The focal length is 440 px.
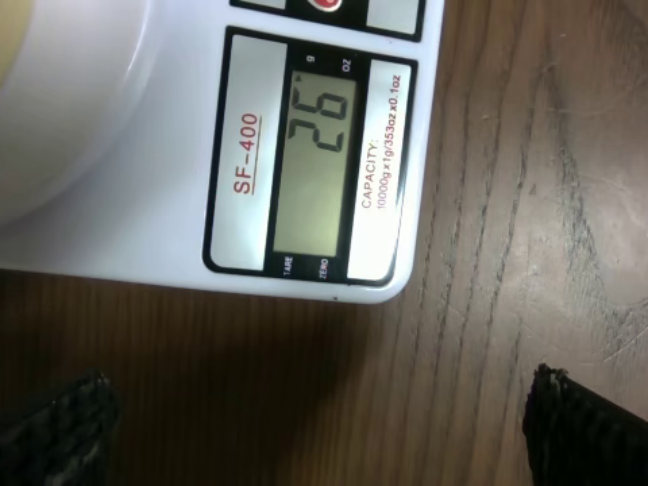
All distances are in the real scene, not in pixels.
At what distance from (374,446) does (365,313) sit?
47 mm

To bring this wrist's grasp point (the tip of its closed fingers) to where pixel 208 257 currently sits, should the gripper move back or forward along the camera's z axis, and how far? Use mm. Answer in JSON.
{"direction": "forward", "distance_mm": 29}

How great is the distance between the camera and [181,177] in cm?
12.2

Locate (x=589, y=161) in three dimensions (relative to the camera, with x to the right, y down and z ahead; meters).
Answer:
(0.092, -0.028, 0.151)

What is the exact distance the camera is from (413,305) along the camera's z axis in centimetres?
15.0

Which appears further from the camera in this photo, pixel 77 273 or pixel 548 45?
pixel 548 45

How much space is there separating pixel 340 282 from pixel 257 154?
4.4cm

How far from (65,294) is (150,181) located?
56 millimetres

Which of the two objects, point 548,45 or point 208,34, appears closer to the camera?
point 208,34

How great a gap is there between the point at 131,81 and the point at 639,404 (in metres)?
0.196

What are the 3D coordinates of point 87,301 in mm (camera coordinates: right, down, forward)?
(-79, 19, 145)

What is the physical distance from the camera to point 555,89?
0.149 metres

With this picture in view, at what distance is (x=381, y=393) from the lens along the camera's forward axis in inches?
5.94

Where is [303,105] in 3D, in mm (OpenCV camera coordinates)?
(-6, -39, 126)

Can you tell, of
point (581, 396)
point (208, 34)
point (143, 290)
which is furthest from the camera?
point (143, 290)

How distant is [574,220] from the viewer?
152 millimetres

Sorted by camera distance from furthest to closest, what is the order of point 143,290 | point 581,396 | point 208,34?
point 143,290 → point 208,34 → point 581,396

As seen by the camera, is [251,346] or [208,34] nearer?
[208,34]

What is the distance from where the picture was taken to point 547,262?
152mm

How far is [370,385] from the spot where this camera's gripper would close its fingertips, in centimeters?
6.0

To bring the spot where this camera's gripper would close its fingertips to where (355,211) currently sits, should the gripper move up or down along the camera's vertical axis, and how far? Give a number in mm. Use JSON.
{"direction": "up", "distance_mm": 43}

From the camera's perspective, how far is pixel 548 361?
154 millimetres

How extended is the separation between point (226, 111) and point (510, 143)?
95mm

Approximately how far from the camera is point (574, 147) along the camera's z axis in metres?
0.151

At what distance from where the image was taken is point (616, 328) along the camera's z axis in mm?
154

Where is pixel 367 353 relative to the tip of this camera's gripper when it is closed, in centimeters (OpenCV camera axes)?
(1.6, 0.4, 5.5)
